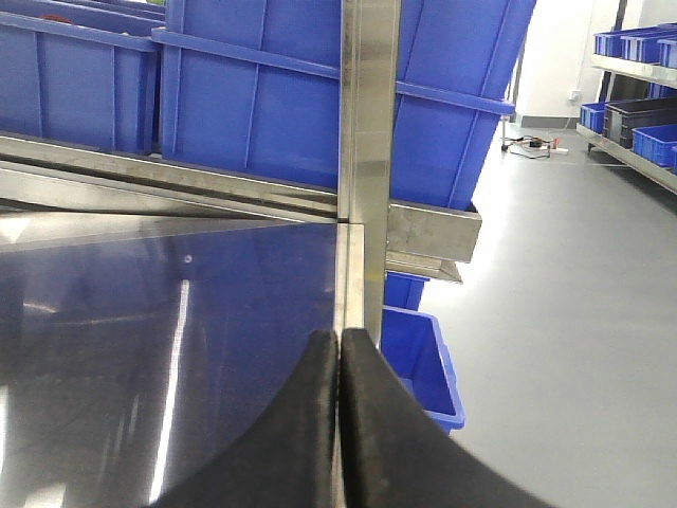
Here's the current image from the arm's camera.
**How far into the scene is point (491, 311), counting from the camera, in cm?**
About 200.4 cm.

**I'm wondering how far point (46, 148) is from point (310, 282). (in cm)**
About 43.0 cm.

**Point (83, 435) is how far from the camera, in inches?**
About 12.3 in.

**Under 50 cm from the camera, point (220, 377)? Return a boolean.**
True

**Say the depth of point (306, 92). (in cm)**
About 69.2 cm.

